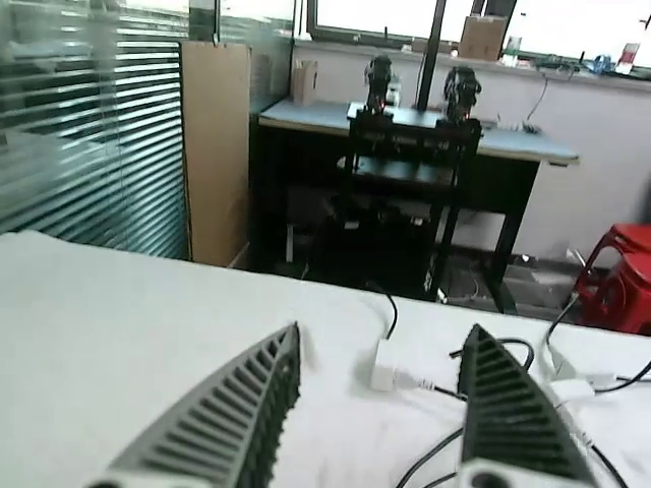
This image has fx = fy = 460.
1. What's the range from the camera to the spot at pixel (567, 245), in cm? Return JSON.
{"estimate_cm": 223.0}
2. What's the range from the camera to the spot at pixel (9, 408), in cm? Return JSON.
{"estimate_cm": 36.8}
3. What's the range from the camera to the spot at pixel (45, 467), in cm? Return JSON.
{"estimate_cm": 32.5}
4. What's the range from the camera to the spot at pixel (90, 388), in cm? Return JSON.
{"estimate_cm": 39.8}
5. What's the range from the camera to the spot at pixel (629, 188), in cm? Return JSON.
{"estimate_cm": 207.2}
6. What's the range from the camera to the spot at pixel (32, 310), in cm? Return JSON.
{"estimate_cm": 48.8}
